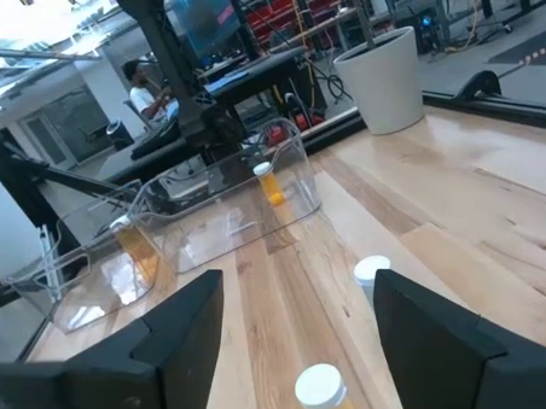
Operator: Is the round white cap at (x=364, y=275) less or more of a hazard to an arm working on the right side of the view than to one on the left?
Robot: more
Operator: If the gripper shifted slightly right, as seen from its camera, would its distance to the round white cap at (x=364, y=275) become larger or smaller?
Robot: smaller
